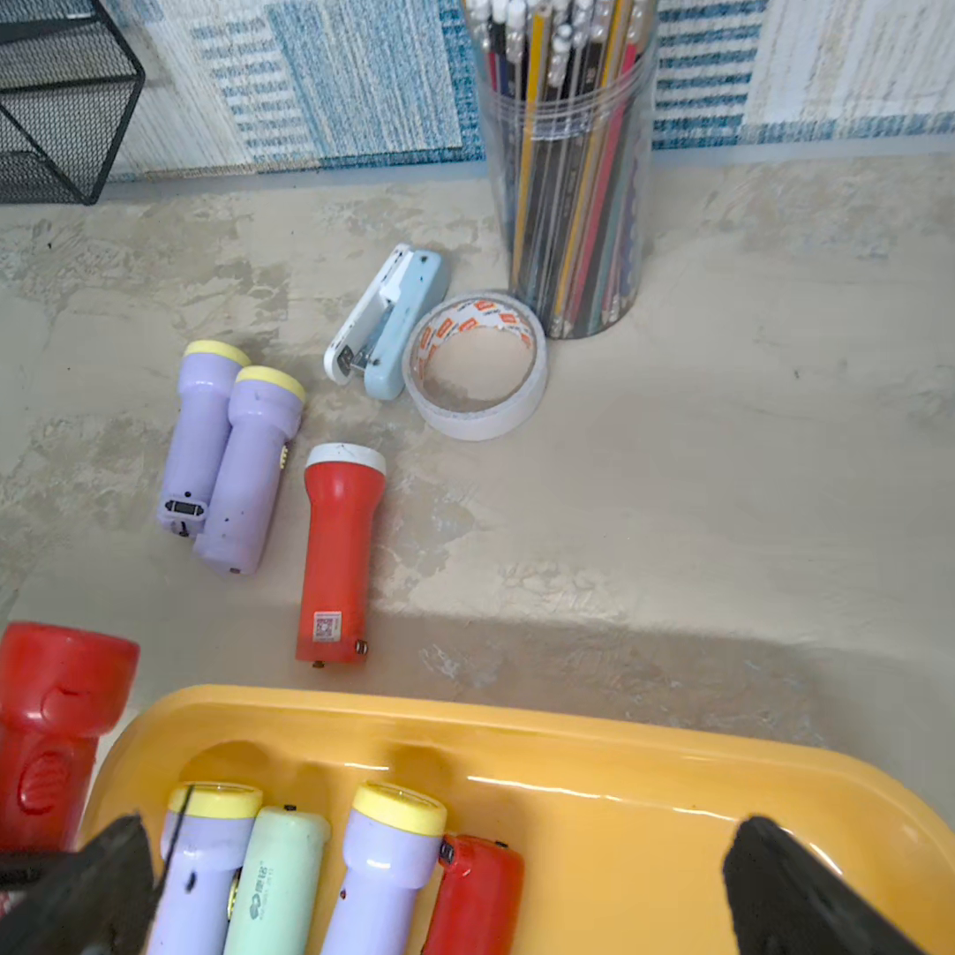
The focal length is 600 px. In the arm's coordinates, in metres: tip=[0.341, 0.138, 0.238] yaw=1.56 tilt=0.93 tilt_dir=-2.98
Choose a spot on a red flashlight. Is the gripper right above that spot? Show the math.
Red flashlight: at (340, 557)
Spot straight below the gripper: (546, 842)
Gap right in the image ≈ -0.105 m
Gap up in the image ≈ 0.134 m
Image right, in the arm's axes = (cos(yaw), sin(yaw)) = (cos(1.56), sin(1.56)) = (0.011, 1.000)
Image up, in the arm's axes = (-sin(yaw), cos(yaw)) = (-1.000, 0.011)
Move = gap right × image right + gap up × image up = -0.105 × (0.011, 1.000) + 0.134 × (-1.000, 0.011) = (-0.135, -0.104) m
Target = tip + move = (0.341, 0.138) + (-0.135, -0.104) = (0.206, 0.034) m
Distance to move = √((-0.135)² + (-0.104)²) = 0.170 m
Lined up (within 0.02 m)? 0.170 ≥ 0.02, so no
